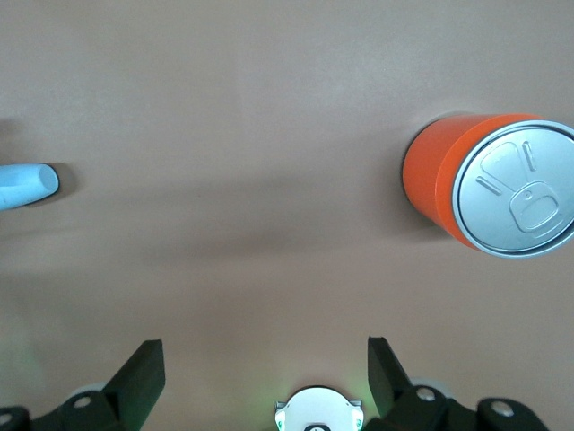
Looking through the camera, the surface at x=150, y=118 is about 602mm away.
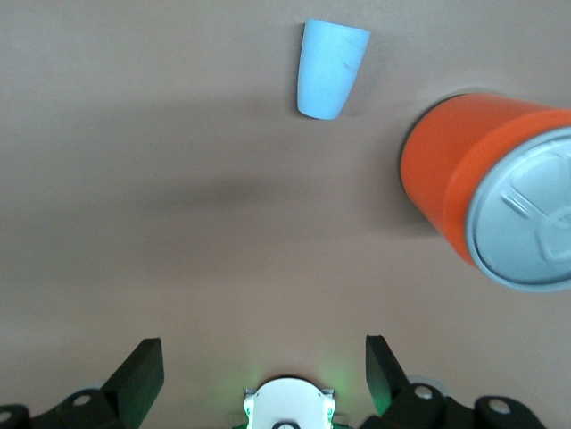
Looking through the camera, the surface at x=301, y=128 is about 486mm away.
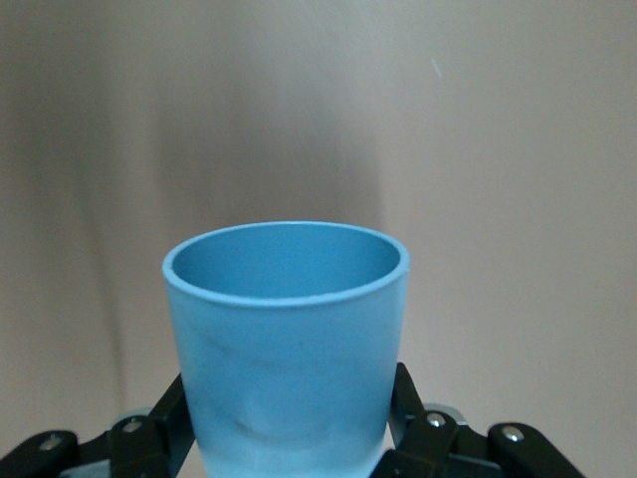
Looking through the camera, the surface at x=212, y=343 is about 105mm away.
